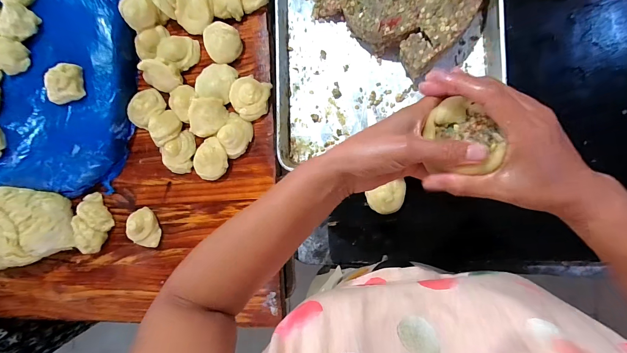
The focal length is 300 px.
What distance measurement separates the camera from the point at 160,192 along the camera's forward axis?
0.649 m

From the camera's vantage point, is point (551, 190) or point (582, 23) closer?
point (551, 190)

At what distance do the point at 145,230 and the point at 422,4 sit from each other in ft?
2.257

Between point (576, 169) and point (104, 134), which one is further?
point (104, 134)

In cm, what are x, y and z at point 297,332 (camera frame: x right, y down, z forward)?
(-1.3, 12.3, 23.4)

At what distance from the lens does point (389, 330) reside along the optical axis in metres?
0.234

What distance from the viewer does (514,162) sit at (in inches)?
9.06

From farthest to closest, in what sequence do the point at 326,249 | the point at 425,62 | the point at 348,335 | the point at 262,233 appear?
the point at 326,249, the point at 425,62, the point at 262,233, the point at 348,335

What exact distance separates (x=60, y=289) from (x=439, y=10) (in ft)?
3.244

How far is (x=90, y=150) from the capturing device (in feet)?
2.038

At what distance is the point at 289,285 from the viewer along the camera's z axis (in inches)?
23.82

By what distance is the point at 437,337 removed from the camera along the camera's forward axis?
0.761ft

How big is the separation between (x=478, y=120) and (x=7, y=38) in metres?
0.868

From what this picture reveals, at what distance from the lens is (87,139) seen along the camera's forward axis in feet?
2.029

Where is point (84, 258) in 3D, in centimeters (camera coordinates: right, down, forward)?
(-52.3, 18.8, 67.7)

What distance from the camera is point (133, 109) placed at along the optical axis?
2.087 ft

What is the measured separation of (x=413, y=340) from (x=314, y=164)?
0.162 metres

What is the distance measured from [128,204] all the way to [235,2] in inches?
19.50

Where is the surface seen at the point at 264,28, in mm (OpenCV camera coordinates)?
(-100, -305, 608)

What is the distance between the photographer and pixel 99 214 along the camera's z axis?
656 millimetres

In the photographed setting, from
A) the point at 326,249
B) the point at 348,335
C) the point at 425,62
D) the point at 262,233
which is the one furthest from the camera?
the point at 326,249

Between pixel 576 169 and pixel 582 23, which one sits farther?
pixel 582 23

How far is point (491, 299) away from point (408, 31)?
17.79 inches
